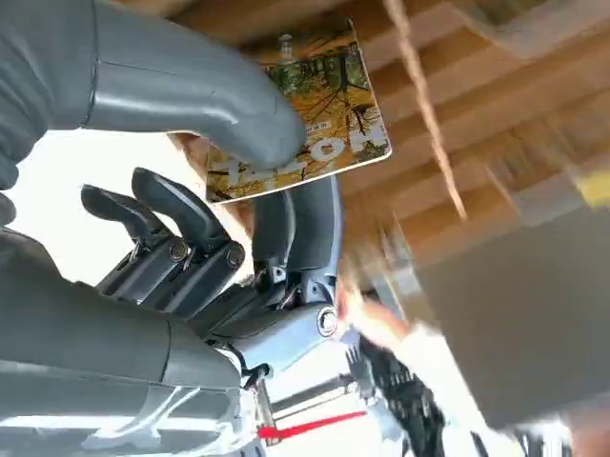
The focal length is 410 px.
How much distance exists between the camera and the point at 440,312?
325 mm

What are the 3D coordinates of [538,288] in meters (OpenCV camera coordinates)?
(0.170, 0.044, 0.299)

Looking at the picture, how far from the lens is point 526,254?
31.8 cm

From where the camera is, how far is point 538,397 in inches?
10.28

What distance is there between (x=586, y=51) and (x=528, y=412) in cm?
21.0

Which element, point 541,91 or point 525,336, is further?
point 525,336

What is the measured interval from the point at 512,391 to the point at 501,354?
0.083 ft

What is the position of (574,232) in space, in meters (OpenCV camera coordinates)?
(0.203, 0.003, 0.311)

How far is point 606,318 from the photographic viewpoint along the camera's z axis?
269mm

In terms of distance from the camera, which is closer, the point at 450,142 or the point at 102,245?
the point at 450,142

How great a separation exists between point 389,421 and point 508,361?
5.891 ft

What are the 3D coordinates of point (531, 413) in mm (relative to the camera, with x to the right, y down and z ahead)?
(142, 117, 258)

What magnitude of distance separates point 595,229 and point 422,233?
0.536ft

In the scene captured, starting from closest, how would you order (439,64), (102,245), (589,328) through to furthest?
1. (439,64)
2. (589,328)
3. (102,245)

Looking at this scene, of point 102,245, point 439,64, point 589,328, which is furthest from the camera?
point 102,245

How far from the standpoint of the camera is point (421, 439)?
6.182ft

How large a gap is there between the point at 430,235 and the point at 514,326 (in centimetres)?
11.7

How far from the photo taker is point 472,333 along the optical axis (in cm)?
30.4

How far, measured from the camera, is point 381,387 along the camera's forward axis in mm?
2043

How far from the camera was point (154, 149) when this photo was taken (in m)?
0.283

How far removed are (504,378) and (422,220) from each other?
0.434 ft

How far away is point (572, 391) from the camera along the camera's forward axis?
0.255m

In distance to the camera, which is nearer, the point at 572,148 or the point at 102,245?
the point at 572,148
